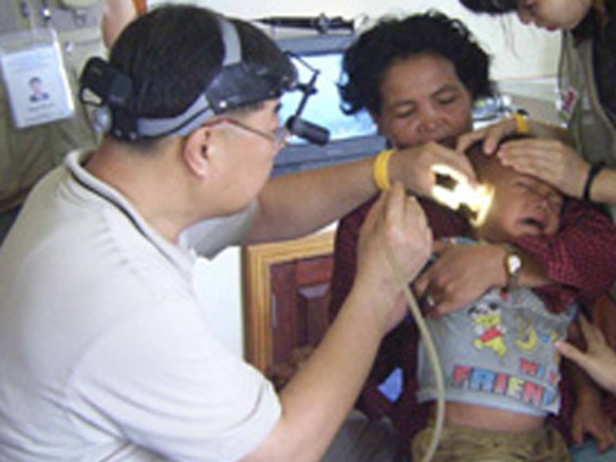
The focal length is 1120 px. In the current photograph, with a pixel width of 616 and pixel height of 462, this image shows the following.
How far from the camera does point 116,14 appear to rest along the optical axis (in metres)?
2.31

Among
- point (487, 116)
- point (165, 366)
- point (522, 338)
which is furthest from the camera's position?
point (487, 116)

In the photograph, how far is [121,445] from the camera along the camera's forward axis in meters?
1.41

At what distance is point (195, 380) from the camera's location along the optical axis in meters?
1.33

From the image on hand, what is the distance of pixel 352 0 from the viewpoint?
356cm

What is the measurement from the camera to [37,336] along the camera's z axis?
1.35 meters

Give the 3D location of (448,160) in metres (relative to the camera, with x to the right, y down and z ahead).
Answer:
(0.22, -0.11, 1.76)

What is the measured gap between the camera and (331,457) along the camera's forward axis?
1820 millimetres

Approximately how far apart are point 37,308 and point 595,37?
3.19 feet

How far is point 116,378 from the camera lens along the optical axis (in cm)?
133

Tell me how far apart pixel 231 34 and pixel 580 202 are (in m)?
0.71

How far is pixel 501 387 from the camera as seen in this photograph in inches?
67.4

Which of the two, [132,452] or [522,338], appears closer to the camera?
[132,452]

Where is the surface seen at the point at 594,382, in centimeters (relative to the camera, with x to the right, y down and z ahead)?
(46, 24, 176)

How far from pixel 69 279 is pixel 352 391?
0.39 m

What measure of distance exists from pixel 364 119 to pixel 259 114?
1.65 metres

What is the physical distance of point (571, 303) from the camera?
5.85 ft

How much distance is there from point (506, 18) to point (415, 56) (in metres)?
1.84

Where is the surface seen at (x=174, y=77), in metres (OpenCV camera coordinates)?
(-0.16, -0.19, 1.40)

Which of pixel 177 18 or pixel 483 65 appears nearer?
pixel 177 18

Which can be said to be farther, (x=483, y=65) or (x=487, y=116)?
(x=487, y=116)

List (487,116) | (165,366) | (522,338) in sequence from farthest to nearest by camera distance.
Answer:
1. (487,116)
2. (522,338)
3. (165,366)

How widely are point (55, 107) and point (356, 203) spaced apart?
603 millimetres
